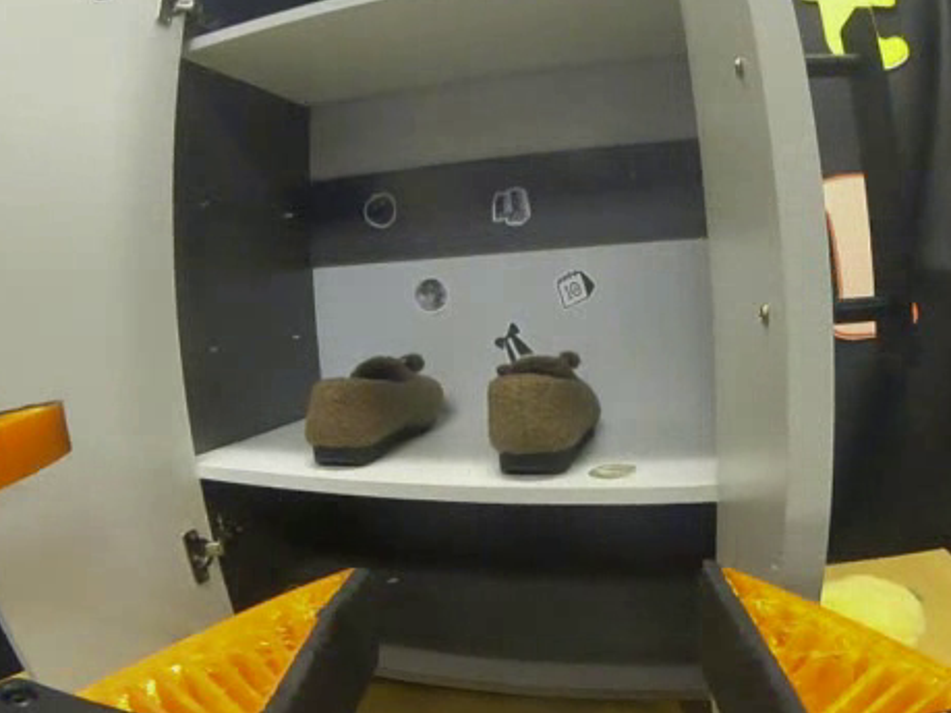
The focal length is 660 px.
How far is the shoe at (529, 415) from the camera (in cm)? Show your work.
True size ≈ 8.4 cm
Opposite edges: (490, 420), (597, 408)
Size in the image = √((597 − 490)² + (420 − 408)²) = 108 px
Depth = focal length × true size / size in the image = 660 × 8.4 / 108 = 51.3 cm
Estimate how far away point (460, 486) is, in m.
0.479
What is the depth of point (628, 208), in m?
0.765
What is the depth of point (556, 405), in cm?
49.5
